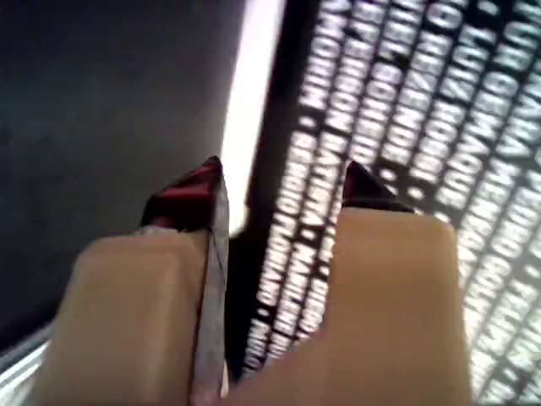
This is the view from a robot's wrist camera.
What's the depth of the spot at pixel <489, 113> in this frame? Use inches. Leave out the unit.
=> 19.9
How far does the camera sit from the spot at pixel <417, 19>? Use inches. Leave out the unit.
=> 19.8
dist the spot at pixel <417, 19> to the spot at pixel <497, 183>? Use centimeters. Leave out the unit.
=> 22.1
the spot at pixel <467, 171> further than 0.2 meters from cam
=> yes
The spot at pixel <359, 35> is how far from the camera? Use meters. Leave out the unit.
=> 0.540
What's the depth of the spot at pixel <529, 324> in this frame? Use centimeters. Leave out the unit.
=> 57.9
